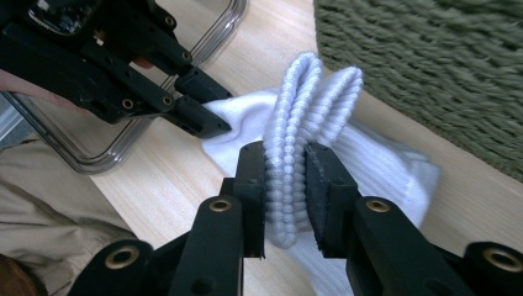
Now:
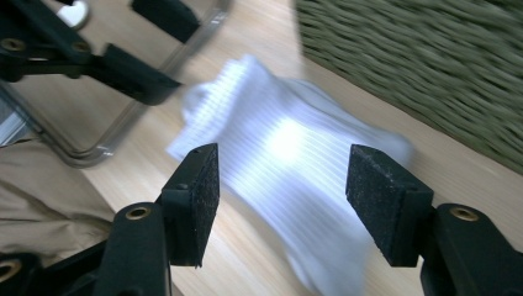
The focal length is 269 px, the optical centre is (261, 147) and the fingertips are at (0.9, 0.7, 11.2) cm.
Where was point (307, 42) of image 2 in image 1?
[327, 51]
